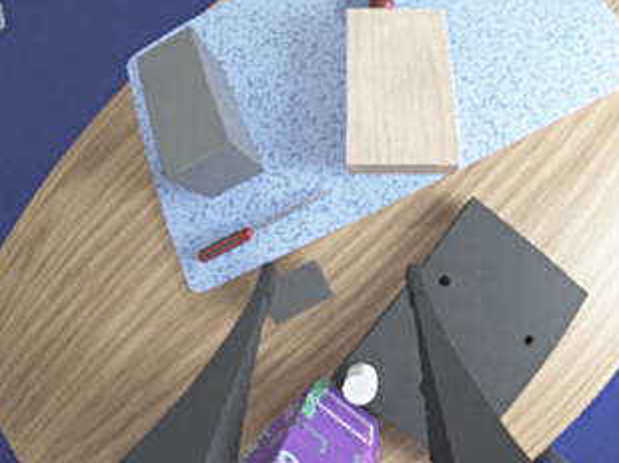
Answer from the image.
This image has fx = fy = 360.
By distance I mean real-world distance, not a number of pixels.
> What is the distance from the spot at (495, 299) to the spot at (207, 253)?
roughly 9.7 inches
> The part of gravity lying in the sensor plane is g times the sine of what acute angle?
roughly 11 deg
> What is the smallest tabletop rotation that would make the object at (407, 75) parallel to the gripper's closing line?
roughly 90 deg
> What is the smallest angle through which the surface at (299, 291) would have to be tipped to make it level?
roughly 0 deg
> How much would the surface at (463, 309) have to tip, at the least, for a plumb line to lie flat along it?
roughly 90 deg
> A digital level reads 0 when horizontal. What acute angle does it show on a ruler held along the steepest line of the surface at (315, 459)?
roughly 90 deg
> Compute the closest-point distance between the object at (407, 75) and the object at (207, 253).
roughly 0.7 inches
